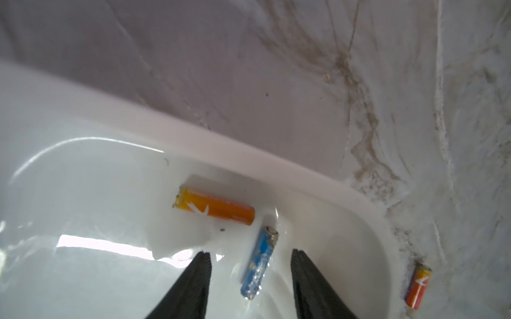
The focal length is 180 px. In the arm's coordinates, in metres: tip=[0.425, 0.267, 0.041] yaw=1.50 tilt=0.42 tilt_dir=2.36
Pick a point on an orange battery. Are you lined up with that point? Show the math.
Orange battery: at (215, 209)
Going straight down, the gripper lands at: (244, 240)
Error right in the picture ~ -0.019 m
Error up in the picture ~ 0.024 m
Picture right, in the arm's axes = (cos(yaw), sin(yaw)) = (cos(1.50), sin(1.50)) = (0.071, 0.997)
Picture up, in the arm's axes = (-sin(yaw), cos(yaw)) = (-0.997, 0.071)
Move = error right * picture right + error up * picture up = -0.019 * (0.071, 0.997) + 0.024 * (-0.997, 0.071) = (-0.025, -0.017) m
Goal = tip + move = (0.425, 0.267) + (-0.025, -0.017) = (0.400, 0.250) m
Distance to move = sqrt((-0.025)**2 + (-0.017)**2) = 0.030 m
Lined up (within 0.02 m)? 0.030 >= 0.02, so no
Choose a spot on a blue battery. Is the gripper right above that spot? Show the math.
Blue battery: at (260, 262)
Going straight down, the gripper lands at: (244, 240)
Error right in the picture ~ 0.009 m
Error up in the picture ~ -0.013 m
Picture right, in the arm's axes = (cos(yaw), sin(yaw)) = (cos(1.50), sin(1.50)) = (0.071, 0.997)
Picture up, in the arm's axes = (-sin(yaw), cos(yaw)) = (-0.997, 0.071)
Move = error right * picture right + error up * picture up = 0.009 * (0.071, 0.997) + (-0.013) * (-0.997, 0.071) = (0.014, 0.008) m
Goal = tip + move = (0.425, 0.267) + (0.014, 0.008) = (0.439, 0.275) m
Distance to move = sqrt(0.014**2 + 0.008**2) = 0.016 m
Lined up (within 0.02 m)? 0.016 < 0.02, so yes
